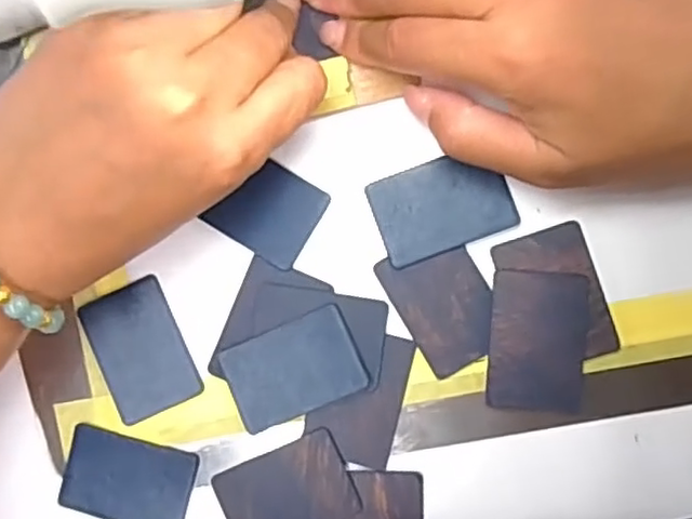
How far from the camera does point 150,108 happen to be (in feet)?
0.648

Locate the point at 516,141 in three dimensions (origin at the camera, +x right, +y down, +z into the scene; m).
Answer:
(0.058, -0.041, 0.243)

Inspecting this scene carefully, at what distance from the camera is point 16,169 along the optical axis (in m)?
0.208

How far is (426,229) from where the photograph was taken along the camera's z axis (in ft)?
0.895

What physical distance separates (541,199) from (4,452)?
0.245 meters

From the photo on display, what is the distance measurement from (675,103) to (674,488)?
0.486 feet

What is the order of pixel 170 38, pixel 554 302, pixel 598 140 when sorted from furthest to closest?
pixel 554 302 > pixel 598 140 > pixel 170 38

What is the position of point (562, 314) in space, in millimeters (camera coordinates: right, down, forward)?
(82, 21, 267)

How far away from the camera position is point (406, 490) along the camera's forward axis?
27.3 centimetres

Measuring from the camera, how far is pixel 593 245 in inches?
10.61

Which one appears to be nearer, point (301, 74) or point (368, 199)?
point (301, 74)

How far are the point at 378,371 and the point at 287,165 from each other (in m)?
0.088

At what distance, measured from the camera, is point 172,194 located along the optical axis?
8.46 inches

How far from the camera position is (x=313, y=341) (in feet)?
0.904

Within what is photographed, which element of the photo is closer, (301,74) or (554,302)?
(301,74)

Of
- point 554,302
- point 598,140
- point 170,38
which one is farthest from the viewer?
point 554,302

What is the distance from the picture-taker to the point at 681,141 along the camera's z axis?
225 mm

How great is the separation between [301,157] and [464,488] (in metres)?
0.151

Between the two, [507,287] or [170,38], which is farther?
[507,287]

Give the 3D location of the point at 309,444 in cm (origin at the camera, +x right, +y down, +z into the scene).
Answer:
(-1.4, 7.2, 27.5)

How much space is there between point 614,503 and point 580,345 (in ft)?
0.218

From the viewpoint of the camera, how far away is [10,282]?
218 mm

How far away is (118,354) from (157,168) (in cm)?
10.7
